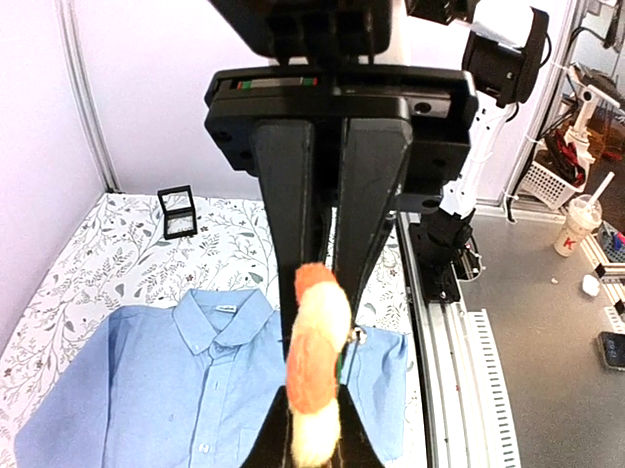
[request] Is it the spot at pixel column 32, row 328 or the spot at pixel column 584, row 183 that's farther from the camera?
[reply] Of the spot at pixel column 32, row 328 and the spot at pixel column 584, row 183, the one farther from the camera is the spot at pixel column 584, row 183.
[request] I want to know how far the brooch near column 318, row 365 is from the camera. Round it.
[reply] The brooch near column 318, row 365 is at a depth of 6 cm.
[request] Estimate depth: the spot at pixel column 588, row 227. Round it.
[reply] The picture puts the spot at pixel column 588, row 227 at a depth of 55 cm.
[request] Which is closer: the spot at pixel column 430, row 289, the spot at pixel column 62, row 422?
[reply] Between the spot at pixel column 62, row 422 and the spot at pixel column 430, row 289, the nearer to the camera turns out to be the spot at pixel column 62, row 422.
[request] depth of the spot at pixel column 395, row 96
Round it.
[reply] Relative to the camera, the spot at pixel column 395, row 96 sits at a depth of 10 cm.
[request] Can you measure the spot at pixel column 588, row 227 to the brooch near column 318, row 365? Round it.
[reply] The distance separating the spot at pixel column 588, row 227 and the brooch near column 318, row 365 is roughly 78 cm.
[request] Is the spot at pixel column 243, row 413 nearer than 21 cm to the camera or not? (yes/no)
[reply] No.
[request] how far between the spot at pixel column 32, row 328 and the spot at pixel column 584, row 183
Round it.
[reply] A string stretched from the spot at pixel column 32, row 328 to the spot at pixel column 584, row 183 would measure 130 cm.
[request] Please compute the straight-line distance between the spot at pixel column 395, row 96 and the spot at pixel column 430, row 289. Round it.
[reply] A string stretched from the spot at pixel column 395, row 96 to the spot at pixel column 430, row 289 would measure 50 cm.
